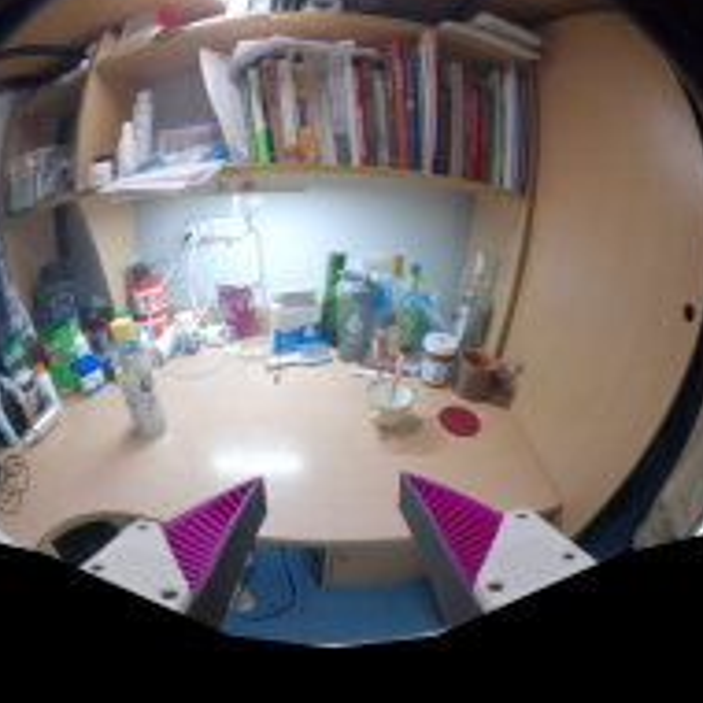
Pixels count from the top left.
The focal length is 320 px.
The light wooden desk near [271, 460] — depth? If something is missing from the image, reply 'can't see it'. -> approximately 53.3 centimetres
